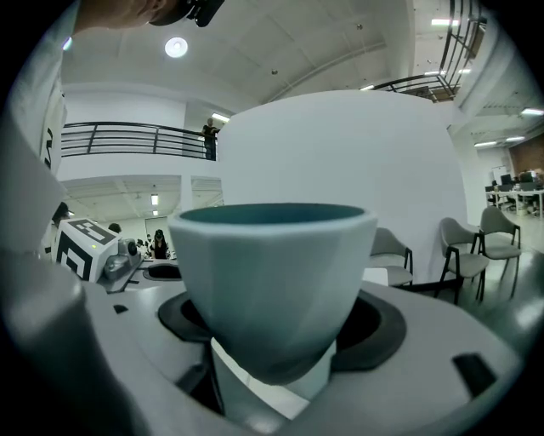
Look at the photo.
the surface at (251,130)/the surface at (201,111) closer to camera - the surface at (251,130)
dist the surface at (374,259) to the surface at (385,204) - 1.9 ft
real distance the surface at (201,111) to the surface at (251,130) - 12.1 ft
the surface at (234,169) to the surface at (385,204) depth separation - 5.1 ft
distance the surface at (234,169) to the surface at (168,159) - 4.9 ft
depth reading for the surface at (168,159) - 7.1 ft
the surface at (314,143) or the surface at (374,259) in front - the surface at (374,259)
